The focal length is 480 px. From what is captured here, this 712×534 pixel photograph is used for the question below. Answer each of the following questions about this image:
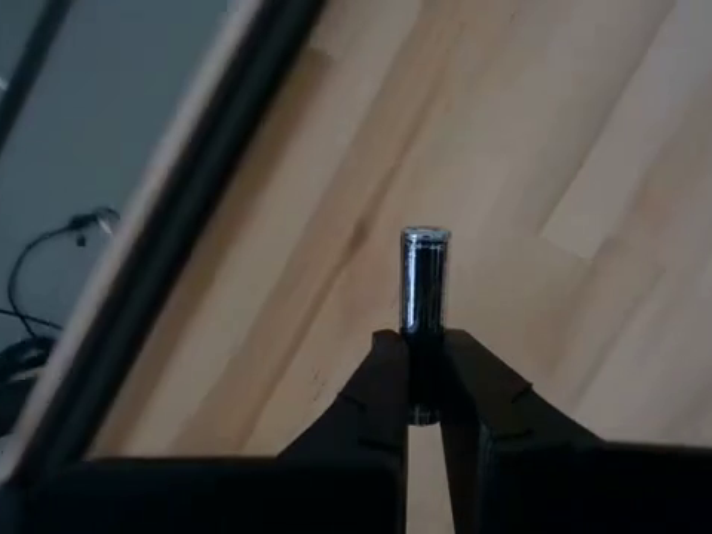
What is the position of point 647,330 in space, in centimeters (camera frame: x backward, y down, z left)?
(-19.1, 2.5, -11.8)

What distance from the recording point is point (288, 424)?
0.712ft

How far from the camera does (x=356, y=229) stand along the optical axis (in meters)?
0.21

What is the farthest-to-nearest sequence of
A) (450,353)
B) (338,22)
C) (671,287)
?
(338,22), (671,287), (450,353)

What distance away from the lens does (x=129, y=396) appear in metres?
0.23

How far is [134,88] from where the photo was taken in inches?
45.36

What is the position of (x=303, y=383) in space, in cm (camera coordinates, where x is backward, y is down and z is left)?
(-21.6, 5.3, 2.4)

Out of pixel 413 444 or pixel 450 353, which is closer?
pixel 450 353

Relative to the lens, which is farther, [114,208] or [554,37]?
[114,208]

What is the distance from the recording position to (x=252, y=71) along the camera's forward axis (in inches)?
8.13

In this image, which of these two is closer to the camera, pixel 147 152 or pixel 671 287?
pixel 671 287

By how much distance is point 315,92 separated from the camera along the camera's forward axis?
217mm

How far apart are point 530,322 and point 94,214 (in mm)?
1216

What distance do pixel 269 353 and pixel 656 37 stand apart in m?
0.21

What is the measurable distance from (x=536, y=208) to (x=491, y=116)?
0.142 ft

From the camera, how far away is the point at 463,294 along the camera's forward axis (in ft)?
0.67

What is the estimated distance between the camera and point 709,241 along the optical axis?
0.613 feet

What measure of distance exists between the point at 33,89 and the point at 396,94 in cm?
134.6

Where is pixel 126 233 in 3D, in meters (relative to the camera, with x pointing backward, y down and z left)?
(-0.225, -0.016, 0.107)

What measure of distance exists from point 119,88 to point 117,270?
44.79 inches

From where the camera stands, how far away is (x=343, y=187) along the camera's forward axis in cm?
21.4

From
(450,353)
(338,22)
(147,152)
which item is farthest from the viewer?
(147,152)

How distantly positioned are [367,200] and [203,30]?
1.11 meters
